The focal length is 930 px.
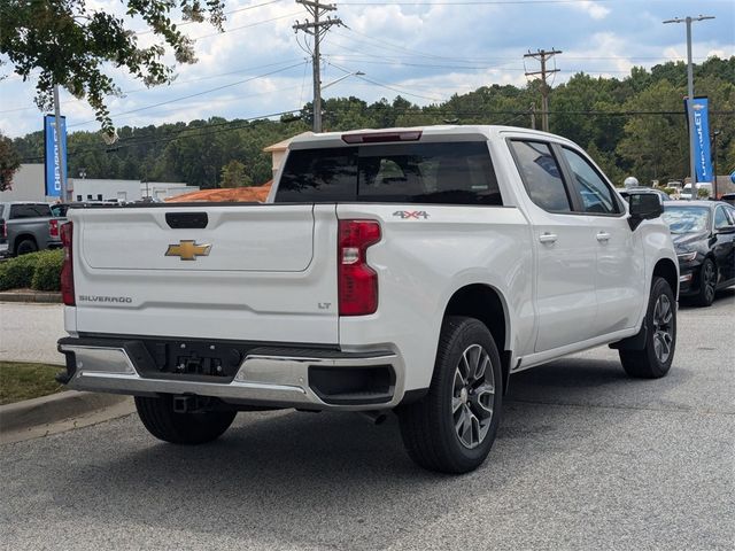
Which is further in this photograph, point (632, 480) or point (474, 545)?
point (632, 480)

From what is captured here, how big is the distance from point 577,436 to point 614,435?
0.25 metres

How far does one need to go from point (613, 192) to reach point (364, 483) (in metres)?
3.59

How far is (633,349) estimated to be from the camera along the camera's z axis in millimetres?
8016

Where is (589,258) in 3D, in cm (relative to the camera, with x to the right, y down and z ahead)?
(164, -12, 689)

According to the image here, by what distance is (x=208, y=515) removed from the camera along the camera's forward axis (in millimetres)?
4809

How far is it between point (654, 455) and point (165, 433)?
3.14 meters

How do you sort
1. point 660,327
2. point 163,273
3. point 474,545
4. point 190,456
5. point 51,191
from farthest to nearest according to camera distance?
point 51,191 → point 660,327 → point 190,456 → point 163,273 → point 474,545

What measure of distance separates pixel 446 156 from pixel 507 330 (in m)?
1.35

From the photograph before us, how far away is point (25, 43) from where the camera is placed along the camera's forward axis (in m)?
7.91

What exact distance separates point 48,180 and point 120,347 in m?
40.6

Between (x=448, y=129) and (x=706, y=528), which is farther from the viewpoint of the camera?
(x=448, y=129)

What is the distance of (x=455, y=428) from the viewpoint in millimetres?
5270

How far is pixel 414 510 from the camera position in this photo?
15.8 ft

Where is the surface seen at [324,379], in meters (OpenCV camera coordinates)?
(-0.21, 0.52, 4.64)

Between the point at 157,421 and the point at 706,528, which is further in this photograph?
the point at 157,421

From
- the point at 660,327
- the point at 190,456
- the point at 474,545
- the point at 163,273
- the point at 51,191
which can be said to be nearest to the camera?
the point at 474,545

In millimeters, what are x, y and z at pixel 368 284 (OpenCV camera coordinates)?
(3, 43, 4637)

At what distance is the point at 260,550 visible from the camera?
4.29 meters

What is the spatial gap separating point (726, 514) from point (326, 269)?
2344mm

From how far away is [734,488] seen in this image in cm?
507

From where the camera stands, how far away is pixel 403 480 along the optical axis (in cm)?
535

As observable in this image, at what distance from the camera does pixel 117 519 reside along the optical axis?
481 centimetres
